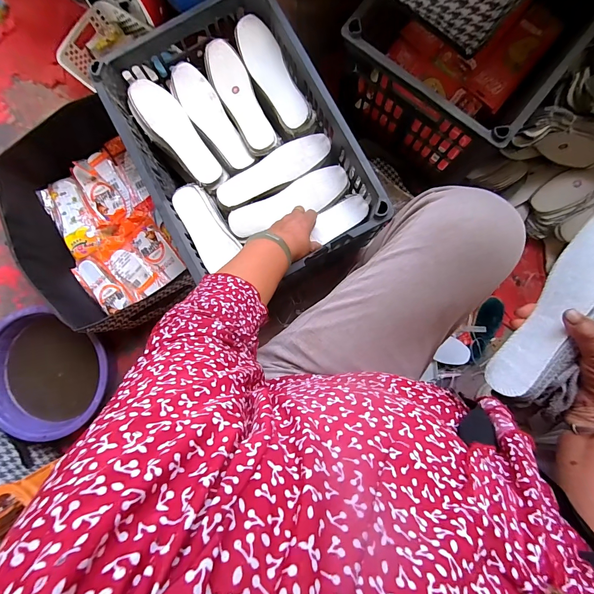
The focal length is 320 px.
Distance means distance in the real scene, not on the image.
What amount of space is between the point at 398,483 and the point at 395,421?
0.044 m

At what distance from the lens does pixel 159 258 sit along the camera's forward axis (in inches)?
30.09

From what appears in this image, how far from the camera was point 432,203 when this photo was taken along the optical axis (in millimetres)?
355

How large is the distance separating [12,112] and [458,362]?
4.328ft

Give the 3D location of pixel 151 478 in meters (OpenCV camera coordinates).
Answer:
(-0.061, 0.076, 0.134)

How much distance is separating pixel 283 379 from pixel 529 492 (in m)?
0.232

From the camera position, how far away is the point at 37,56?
0.863 m

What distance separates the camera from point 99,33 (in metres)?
0.792

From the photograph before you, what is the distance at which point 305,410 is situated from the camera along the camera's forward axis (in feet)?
0.684

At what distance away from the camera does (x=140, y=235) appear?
29.90 inches

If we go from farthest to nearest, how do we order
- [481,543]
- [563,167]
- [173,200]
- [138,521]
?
[563,167]
[173,200]
[481,543]
[138,521]

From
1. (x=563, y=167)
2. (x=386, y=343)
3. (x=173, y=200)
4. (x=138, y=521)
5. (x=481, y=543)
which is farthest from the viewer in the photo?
(x=563, y=167)

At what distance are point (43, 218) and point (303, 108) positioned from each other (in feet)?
2.109

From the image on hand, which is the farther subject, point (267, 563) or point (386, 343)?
point (386, 343)

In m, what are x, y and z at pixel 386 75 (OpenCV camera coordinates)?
(0.159, -0.393, 0.566)

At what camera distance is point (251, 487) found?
15.3 centimetres

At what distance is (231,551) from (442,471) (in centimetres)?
13.1

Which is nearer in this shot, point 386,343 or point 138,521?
point 138,521

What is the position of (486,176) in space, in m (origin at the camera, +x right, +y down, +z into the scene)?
(0.425, -0.272, 0.719)

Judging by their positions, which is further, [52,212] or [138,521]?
[52,212]

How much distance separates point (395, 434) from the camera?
205 mm

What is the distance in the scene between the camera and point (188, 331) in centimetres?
28.5

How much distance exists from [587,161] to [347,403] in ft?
2.691
